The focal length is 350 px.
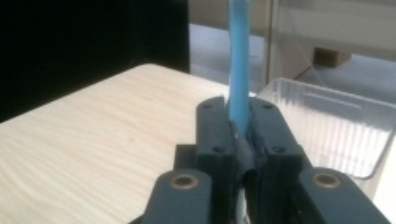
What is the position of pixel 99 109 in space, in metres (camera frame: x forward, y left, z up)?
(0.518, 0.147, 0.005)

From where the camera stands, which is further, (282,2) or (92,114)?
(282,2)

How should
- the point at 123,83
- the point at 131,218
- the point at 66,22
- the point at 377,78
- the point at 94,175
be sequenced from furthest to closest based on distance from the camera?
the point at 377,78, the point at 66,22, the point at 123,83, the point at 94,175, the point at 131,218

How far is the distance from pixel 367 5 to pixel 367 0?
0.060 ft

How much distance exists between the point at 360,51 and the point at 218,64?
996 millimetres

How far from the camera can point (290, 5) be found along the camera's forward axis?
4.990ft

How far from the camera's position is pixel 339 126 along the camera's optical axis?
0.30 meters

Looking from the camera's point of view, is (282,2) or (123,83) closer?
(123,83)

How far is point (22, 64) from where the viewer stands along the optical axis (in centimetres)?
121.5

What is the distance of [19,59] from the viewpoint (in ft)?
3.95

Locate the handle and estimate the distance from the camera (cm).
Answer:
(239,69), 9.5 cm

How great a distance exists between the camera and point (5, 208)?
344mm

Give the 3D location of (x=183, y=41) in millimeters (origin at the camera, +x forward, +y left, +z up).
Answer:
(1428, 59, 291)

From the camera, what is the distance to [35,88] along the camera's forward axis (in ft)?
4.21

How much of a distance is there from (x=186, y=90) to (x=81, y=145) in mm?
195

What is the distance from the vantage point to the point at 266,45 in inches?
65.10

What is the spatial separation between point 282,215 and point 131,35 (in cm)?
146.6

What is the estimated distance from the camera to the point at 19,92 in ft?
4.06
